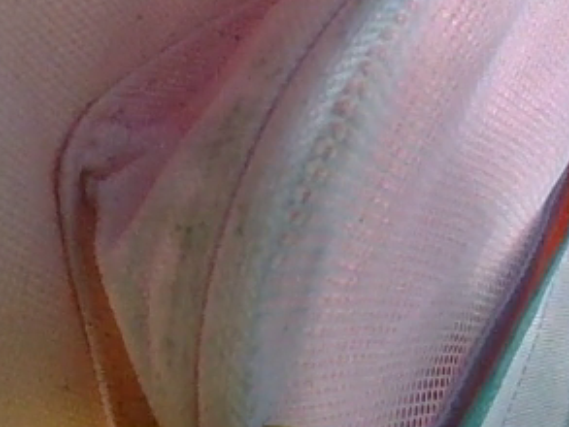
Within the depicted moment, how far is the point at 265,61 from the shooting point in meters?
0.079

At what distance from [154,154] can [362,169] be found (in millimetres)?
24

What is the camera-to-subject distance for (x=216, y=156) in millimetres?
75

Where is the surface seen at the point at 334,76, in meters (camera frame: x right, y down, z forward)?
(0.005, -0.014, 0.080)

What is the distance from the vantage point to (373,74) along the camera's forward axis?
8.5 centimetres

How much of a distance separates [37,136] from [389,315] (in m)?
0.056

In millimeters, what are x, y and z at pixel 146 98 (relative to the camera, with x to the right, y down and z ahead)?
(-16, -13, 85)

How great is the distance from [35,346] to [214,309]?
0.026m

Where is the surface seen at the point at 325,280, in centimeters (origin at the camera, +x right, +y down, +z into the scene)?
(0.5, 0.8, 8.9)

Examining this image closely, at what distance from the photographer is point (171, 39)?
0.089 m

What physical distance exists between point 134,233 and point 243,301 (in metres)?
0.013

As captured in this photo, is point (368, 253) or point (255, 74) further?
point (368, 253)

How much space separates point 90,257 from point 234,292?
0.86 inches

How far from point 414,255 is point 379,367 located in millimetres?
17

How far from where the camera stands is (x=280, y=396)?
0.084 meters

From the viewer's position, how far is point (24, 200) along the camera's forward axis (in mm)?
78

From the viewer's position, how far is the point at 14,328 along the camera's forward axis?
0.082m

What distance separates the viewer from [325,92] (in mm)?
79

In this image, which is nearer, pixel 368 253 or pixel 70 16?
pixel 70 16

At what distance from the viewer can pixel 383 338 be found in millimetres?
110
